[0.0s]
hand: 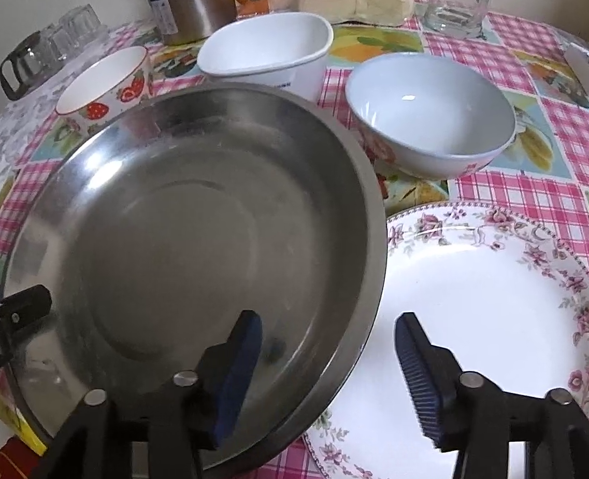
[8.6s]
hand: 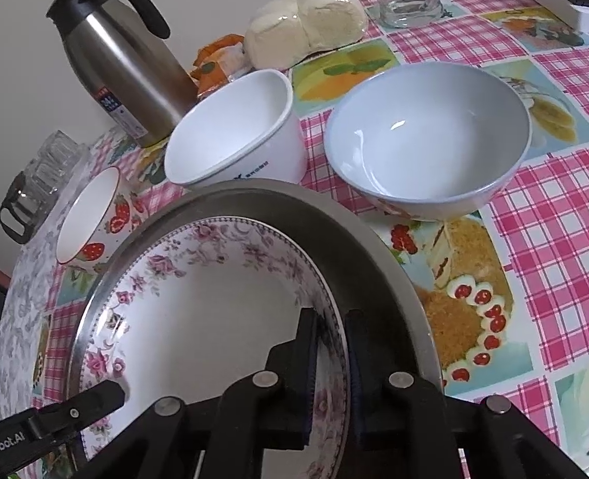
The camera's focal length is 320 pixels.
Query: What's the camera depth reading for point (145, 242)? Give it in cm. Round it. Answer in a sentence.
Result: From where the picture was taken, point (145, 242) is about 19 centimetres away.
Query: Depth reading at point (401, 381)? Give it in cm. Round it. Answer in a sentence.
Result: Measured from the camera, point (401, 381) is 7 centimetres away.
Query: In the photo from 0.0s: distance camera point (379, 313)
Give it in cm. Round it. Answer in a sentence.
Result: The z-distance from the camera to point (379, 313) is 16 centimetres.
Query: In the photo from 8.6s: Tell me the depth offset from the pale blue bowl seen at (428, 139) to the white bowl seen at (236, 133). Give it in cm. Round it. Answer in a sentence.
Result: The camera's distance to the white bowl seen at (236, 133) is greater than its distance to the pale blue bowl seen at (428, 139) by 9 centimetres.
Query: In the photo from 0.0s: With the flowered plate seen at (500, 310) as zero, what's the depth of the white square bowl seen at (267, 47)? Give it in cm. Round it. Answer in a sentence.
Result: The depth of the white square bowl seen at (267, 47) minus the depth of the flowered plate seen at (500, 310) comes out to 12 centimetres.
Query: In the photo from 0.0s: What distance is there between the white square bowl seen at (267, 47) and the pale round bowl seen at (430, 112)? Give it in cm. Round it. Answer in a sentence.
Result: The estimated distance from the pale round bowl seen at (430, 112) to the white square bowl seen at (267, 47) is 17 centimetres.
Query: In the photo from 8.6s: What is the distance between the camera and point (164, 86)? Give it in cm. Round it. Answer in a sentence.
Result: Looking through the camera, point (164, 86) is about 38 centimetres away.
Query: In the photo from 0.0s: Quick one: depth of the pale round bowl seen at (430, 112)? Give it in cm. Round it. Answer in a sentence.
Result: The depth of the pale round bowl seen at (430, 112) is 22 centimetres.
